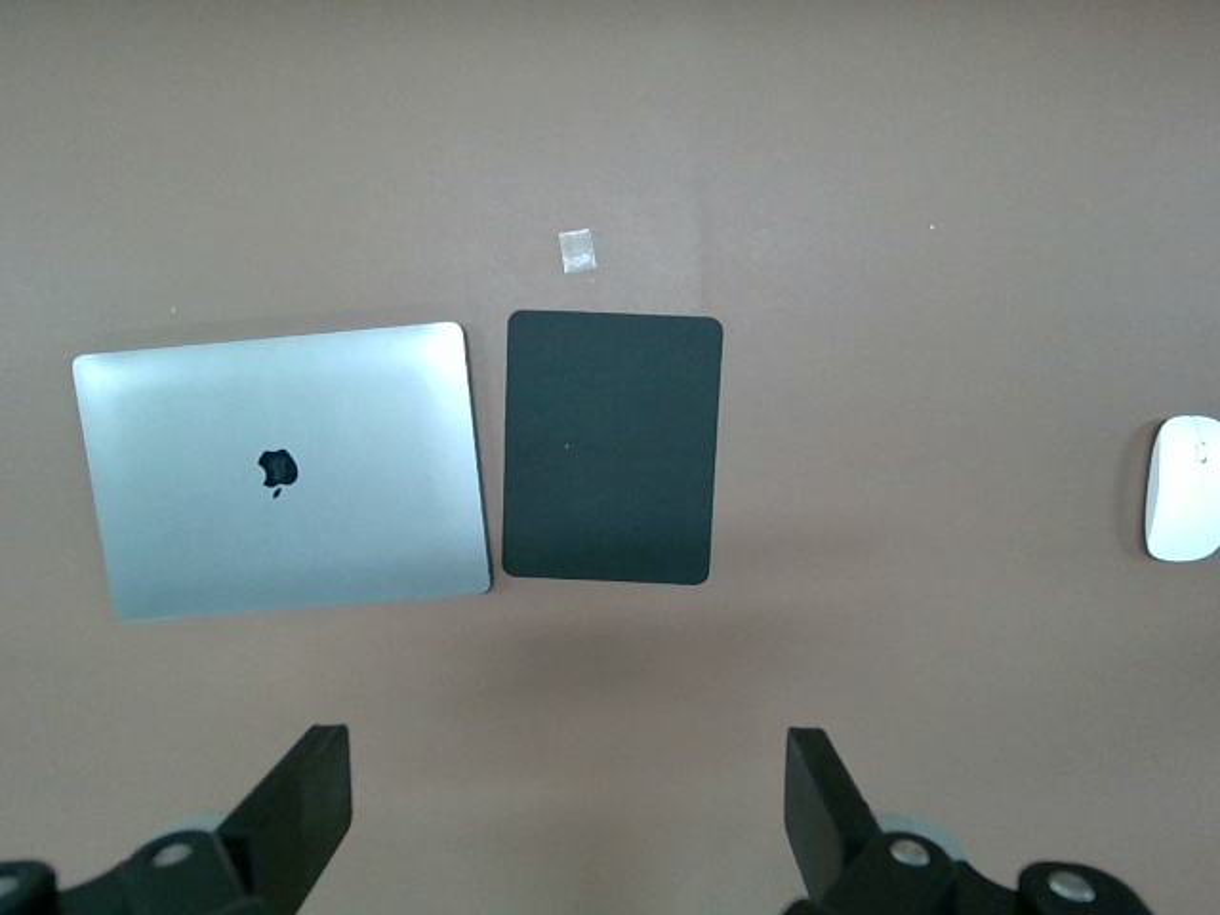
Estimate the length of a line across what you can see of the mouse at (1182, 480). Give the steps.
Real span ≈ 11.1 cm
Opposite edges: (1182, 416), (1182, 561)
Span in pixels = 561 − 416 = 145 px
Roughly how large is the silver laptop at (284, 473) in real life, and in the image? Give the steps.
Real span ≈ 30.4 cm
Opposite edges: (93, 491), (475, 457)
Span in pixels = √((475 − 93)² + (491 − 457)²) = 384 px
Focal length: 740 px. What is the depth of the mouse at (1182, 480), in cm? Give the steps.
Distance from the camera = focal length × real span / span in pixels = 740 × 11.1 / 145 = 56.6 cm
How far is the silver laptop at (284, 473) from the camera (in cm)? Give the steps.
Distance from the camera = focal length × real span / span in pixels = 740 × 30.4 / 384 = 58.6 cm
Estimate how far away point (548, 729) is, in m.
0.60
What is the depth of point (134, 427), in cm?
56.8
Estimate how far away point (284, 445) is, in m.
0.57
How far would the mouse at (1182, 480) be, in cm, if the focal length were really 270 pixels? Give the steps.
Distance from the camera = focal length × real span / span in pixels = 270 × 11.1 / 145 = 20.7 cm
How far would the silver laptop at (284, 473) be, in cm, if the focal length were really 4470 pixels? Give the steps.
Distance from the camera = focal length × real span / span in pixels = 4470 × 30.4 / 384 = 353.9 cm
